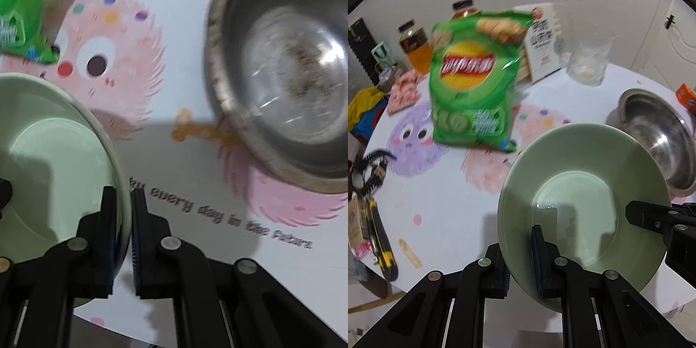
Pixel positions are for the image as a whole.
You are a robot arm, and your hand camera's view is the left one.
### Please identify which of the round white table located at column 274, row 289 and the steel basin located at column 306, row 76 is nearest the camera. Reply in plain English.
the round white table

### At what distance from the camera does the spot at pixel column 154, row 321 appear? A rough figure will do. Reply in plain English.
I'd estimate 216 millimetres.

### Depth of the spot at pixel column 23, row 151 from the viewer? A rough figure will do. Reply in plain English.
About 138 millimetres from the camera.

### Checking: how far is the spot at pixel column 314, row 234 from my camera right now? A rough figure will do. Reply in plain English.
I'd estimate 203 millimetres.

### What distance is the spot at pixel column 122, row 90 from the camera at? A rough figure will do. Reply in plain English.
199 millimetres, roughly.

